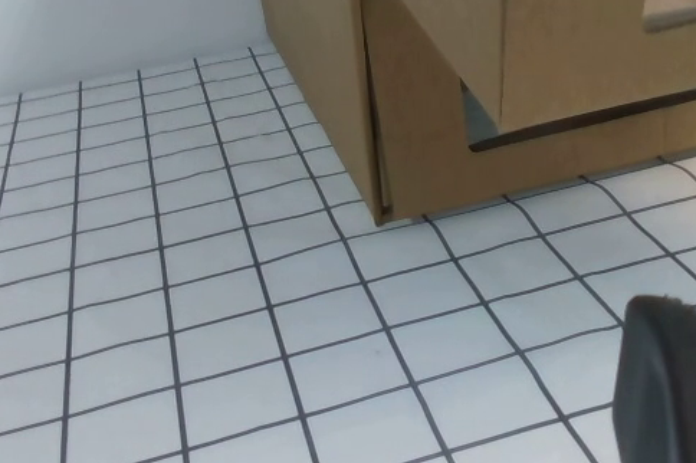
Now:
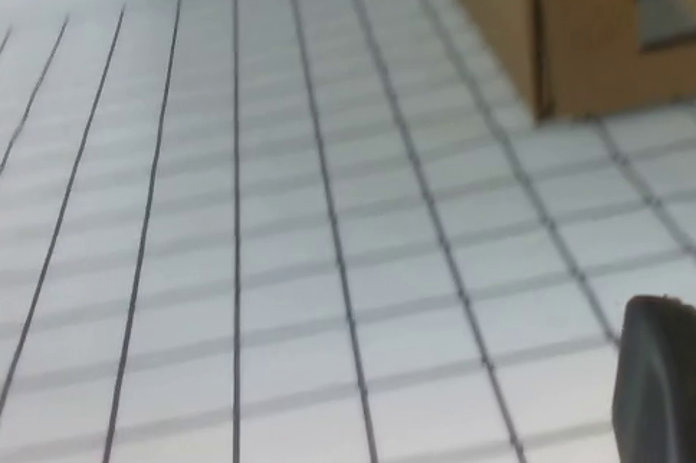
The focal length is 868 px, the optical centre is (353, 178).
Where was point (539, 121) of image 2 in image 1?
[380, 219]
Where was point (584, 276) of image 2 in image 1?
[417, 383]
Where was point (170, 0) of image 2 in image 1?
[11, 96]
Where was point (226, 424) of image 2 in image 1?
out of view
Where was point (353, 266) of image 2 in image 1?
[189, 384]
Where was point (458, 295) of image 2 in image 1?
[297, 413]
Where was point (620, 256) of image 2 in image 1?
[451, 360]
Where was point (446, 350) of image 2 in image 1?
out of view
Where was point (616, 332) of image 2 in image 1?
[446, 442]
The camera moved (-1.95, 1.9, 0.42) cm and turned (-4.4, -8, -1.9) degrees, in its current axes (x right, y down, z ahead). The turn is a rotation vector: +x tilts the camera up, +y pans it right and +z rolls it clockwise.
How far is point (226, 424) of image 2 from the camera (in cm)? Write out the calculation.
Same point in image 1: out of view, so can't triangulate
Depth by eye ≈ 32.0 cm
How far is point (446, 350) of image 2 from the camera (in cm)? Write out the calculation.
Same point in image 1: out of view, so can't triangulate
Depth by eye ≈ 33.5 cm
